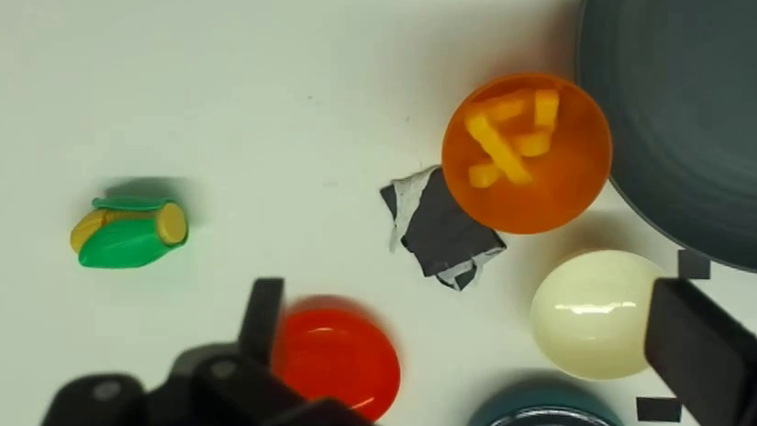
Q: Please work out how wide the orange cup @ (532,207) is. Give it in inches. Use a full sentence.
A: The span of the orange cup @ (532,207) from edge to edge is 3.1in.
